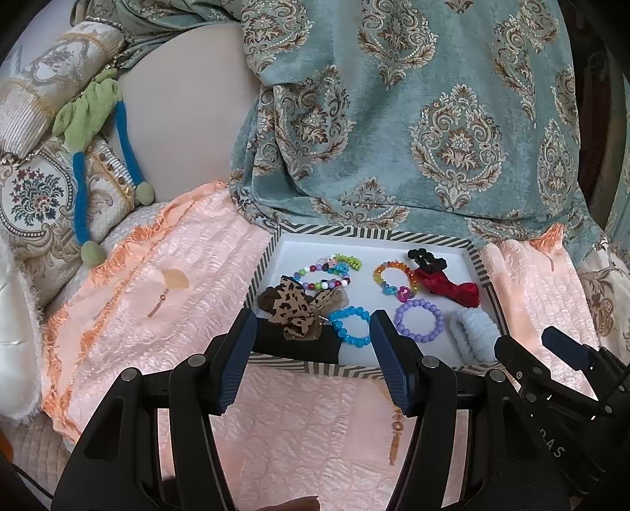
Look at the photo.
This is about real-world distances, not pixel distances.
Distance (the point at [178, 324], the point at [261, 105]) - 41.8cm.
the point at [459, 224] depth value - 41.8cm.
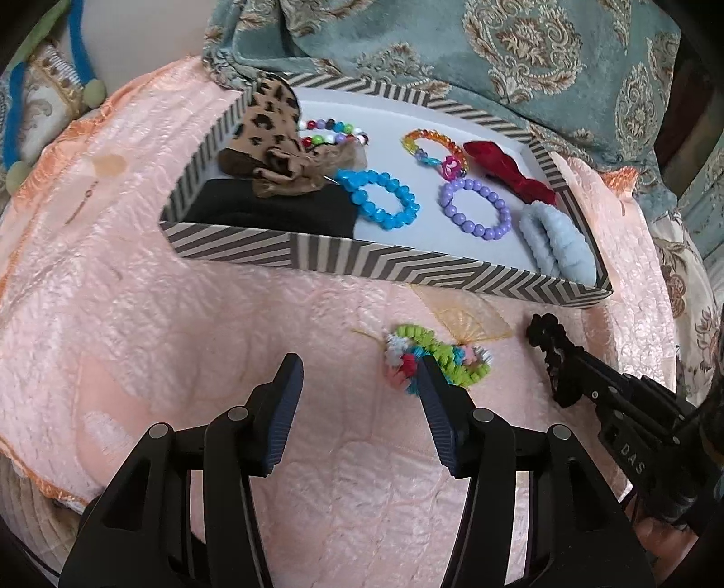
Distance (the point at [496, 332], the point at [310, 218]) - 13.3cm.
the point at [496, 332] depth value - 16.5cm.
